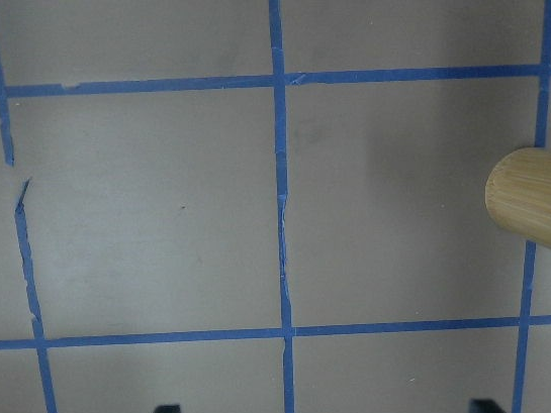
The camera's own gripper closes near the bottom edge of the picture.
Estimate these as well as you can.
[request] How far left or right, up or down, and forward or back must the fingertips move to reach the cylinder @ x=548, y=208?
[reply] Right by 177 millimeters, then up by 62 millimeters, then forward by 190 millimeters.
